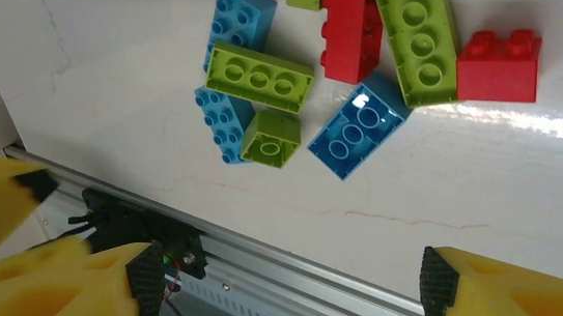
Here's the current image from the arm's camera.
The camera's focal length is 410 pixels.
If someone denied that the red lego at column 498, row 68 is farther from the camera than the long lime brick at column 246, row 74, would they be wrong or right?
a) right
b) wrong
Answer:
a
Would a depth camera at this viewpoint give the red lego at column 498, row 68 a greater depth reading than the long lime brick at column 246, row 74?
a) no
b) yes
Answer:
a
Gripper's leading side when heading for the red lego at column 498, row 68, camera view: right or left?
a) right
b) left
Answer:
a
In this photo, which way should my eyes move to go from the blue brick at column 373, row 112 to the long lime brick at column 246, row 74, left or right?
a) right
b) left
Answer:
b
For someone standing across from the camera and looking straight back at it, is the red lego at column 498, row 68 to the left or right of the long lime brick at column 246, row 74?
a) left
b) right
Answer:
a
